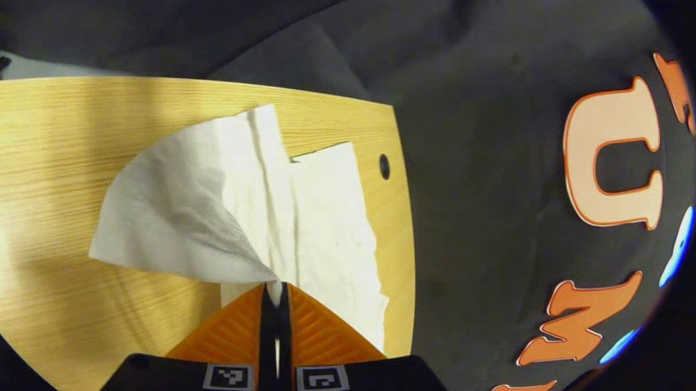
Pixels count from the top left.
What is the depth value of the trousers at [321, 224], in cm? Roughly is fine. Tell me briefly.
Seen from the camera, the trousers at [321, 224] lies at a depth of 38 centimetres.

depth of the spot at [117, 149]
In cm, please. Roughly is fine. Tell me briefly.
The z-distance from the camera to the spot at [117, 149] is 16 centimetres.

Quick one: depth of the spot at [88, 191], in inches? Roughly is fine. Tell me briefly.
The spot at [88, 191] sits 6 inches from the camera.

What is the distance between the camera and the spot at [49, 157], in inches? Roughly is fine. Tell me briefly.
In this image, the depth of the spot at [49, 157] is roughly 4 inches.

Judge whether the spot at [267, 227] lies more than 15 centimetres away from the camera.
Yes

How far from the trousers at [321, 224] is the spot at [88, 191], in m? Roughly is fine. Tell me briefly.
Measured point to point, the spot at [88, 191] and the trousers at [321, 224] are 0.28 metres apart.

